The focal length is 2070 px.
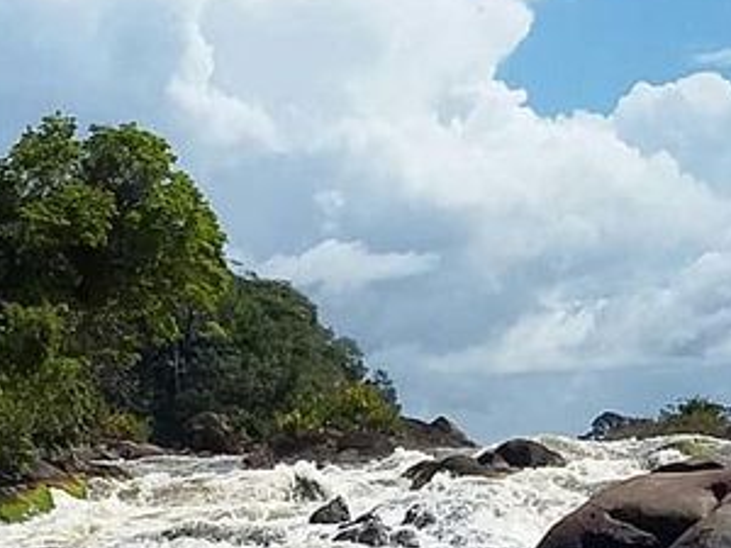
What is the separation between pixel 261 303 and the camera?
216 feet

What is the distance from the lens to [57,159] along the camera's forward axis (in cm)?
3490

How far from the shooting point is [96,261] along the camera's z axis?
116 feet

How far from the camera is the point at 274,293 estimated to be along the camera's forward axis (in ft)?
224

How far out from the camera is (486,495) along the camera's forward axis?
2511cm

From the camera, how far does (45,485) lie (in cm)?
3010

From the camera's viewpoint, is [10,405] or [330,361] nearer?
[10,405]

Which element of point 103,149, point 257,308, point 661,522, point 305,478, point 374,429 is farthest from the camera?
point 257,308

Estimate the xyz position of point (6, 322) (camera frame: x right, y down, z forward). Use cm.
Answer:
(-545, 74, 3120)

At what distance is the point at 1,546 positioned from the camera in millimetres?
25000

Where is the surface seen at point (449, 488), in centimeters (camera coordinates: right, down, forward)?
(104, 266, 2576)

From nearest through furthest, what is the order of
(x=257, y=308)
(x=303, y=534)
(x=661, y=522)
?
(x=661, y=522) → (x=303, y=534) → (x=257, y=308)

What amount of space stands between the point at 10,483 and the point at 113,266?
6.90 m

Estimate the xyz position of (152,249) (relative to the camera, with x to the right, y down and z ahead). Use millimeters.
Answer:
(-3713, -424, 35901)

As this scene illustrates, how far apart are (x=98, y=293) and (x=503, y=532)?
1388 cm

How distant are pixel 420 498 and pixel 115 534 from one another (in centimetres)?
387

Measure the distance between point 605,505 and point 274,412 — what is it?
1471 inches

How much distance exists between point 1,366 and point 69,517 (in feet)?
10.3

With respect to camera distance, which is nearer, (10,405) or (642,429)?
(10,405)

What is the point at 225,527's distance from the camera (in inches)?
984

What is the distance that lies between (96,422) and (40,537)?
35.3 feet

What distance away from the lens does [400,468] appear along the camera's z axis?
32.9m

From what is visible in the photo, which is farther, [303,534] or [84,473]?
[84,473]
